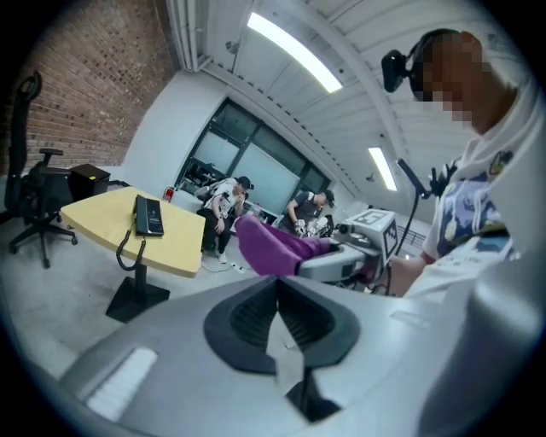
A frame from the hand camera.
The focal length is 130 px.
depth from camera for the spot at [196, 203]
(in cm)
224.3
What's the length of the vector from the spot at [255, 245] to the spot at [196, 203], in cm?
255.0
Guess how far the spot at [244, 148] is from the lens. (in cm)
255.8
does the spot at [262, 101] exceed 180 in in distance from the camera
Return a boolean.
False
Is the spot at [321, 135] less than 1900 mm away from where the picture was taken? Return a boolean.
False
